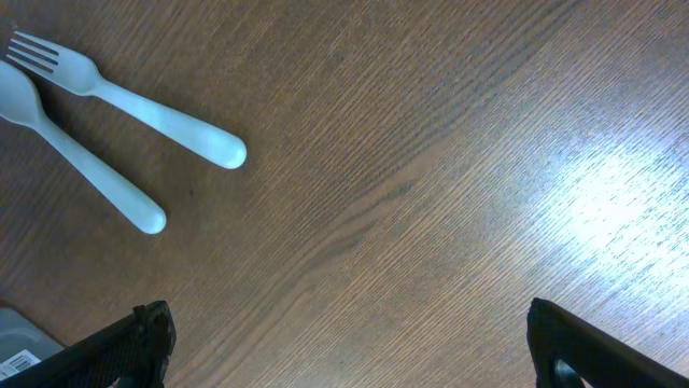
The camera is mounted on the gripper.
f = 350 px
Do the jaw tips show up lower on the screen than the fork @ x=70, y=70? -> Yes.
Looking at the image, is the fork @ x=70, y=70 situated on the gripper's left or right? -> Looks like left.
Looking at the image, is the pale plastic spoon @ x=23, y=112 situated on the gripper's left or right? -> Looks like left.
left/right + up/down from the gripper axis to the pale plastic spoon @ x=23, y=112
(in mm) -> Move 212 mm left and 24 mm up.
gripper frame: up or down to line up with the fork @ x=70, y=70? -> Move up.
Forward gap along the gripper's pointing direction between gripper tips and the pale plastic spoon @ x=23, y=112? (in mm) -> The pale plastic spoon @ x=23, y=112: 157 mm.
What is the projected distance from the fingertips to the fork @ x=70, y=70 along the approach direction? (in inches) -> It's 6.4 in.
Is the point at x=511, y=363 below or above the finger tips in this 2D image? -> In the 2D image, the point at x=511, y=363 is below the finger tips.
